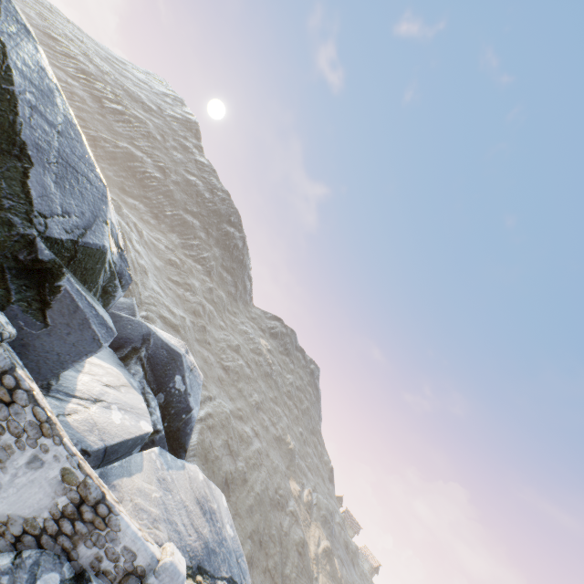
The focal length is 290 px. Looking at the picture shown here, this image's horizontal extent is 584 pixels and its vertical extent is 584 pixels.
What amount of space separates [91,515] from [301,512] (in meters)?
54.7

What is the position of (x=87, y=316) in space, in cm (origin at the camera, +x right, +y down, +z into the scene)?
(-599, 71, 854)

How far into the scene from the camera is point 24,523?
5.56 metres

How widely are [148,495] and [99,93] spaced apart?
287 ft

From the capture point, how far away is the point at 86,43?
7850cm

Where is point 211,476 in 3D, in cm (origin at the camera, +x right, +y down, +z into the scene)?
(-812, 1858, 2936)

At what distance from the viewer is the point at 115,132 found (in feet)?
218

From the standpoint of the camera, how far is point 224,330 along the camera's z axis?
6712 cm

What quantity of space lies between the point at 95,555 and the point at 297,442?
7453cm

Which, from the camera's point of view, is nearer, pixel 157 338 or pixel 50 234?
pixel 50 234

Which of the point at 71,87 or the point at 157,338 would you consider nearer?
the point at 157,338

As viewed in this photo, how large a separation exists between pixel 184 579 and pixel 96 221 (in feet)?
34.3

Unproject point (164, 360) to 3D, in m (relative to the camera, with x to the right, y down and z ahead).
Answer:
(-6.73, 3.64, 15.43)

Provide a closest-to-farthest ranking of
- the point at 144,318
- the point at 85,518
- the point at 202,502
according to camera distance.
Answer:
the point at 85,518 < the point at 202,502 < the point at 144,318

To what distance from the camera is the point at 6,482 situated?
554cm

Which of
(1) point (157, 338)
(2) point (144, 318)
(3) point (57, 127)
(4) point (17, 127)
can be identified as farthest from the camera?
(2) point (144, 318)

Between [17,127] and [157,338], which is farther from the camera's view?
[157,338]

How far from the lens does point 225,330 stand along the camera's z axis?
225 feet

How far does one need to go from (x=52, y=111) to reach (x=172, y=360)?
11.4 metres

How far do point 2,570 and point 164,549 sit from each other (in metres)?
2.79

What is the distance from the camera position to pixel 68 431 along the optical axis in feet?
24.8

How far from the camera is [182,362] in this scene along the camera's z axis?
15.8 meters

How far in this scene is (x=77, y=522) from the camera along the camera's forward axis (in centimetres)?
584
